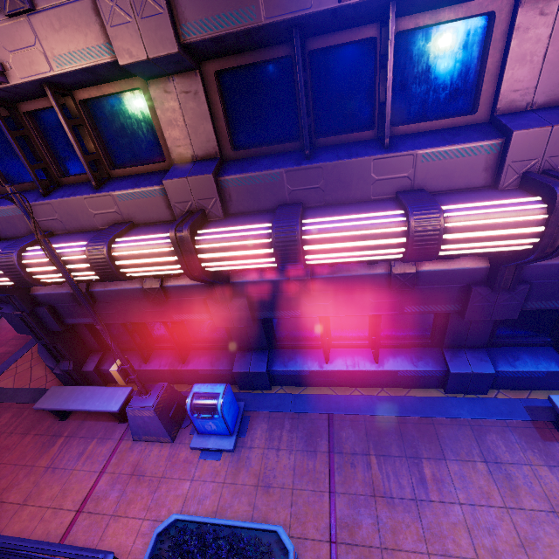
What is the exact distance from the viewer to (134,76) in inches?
171

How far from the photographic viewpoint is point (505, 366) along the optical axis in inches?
239

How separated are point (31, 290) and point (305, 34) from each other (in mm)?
7737

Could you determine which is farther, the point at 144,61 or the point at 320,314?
the point at 320,314

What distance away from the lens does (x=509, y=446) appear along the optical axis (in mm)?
5391

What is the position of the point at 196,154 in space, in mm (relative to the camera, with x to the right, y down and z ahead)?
(-1410, -2141, 4773)

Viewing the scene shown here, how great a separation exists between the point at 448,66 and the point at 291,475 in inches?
292

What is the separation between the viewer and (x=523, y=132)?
3.57 metres

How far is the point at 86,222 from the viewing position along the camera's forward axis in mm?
5328

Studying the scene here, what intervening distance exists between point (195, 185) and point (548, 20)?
16.5ft

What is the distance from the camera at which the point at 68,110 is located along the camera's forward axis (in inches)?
194

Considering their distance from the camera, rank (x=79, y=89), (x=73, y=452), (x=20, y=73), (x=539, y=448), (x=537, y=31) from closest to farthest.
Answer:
(x=537, y=31) → (x=20, y=73) → (x=79, y=89) → (x=539, y=448) → (x=73, y=452)

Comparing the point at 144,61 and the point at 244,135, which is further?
the point at 244,135

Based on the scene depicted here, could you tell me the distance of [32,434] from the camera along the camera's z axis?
7.27 m

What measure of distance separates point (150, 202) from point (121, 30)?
7.49 ft

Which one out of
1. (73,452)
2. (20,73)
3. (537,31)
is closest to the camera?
(537,31)

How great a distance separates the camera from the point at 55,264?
4.61m

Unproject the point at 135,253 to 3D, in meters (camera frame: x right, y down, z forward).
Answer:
(-2.34, -0.42, 4.55)

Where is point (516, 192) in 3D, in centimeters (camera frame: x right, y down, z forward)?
(322, -118, 380)

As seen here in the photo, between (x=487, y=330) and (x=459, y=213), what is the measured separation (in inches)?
148

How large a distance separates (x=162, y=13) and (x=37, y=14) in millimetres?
1791

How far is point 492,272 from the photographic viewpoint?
15.4 feet

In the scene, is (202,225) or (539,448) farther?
(539,448)
